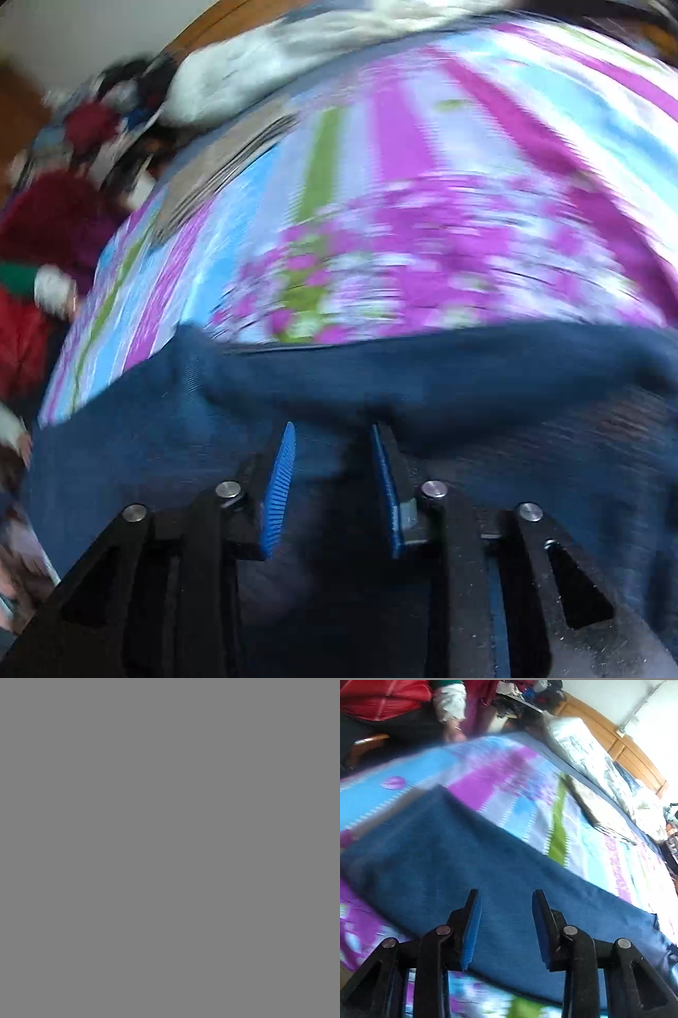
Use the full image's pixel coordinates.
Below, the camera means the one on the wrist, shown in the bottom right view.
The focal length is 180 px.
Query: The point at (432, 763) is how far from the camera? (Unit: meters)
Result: About 0.306m from the camera.
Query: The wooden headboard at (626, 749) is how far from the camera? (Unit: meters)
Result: About 1.194m from the camera.
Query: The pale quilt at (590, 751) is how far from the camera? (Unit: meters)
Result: About 0.983m from the camera.
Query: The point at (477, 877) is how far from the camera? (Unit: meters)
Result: About 0.190m from the camera.
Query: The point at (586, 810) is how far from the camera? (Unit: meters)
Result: About 0.535m from the camera.
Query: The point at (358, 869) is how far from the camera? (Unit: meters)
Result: About 0.125m from the camera.
